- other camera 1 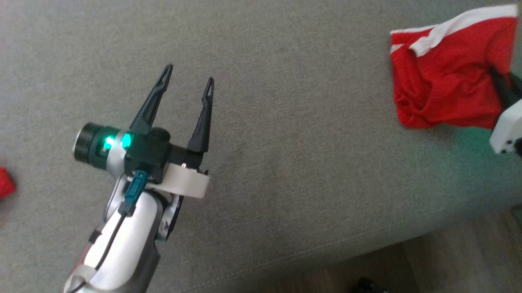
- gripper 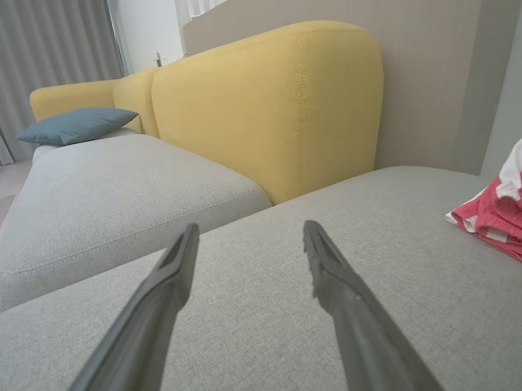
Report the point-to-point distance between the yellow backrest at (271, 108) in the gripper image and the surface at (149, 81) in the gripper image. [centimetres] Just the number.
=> 113
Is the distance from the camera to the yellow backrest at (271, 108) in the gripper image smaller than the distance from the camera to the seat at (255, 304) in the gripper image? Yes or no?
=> no
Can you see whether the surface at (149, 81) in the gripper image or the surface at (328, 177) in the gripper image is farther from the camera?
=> surface at (149, 81) in the gripper image
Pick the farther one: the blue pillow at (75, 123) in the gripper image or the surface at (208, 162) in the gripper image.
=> blue pillow at (75, 123) in the gripper image
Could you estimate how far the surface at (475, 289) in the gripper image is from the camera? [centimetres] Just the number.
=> 24
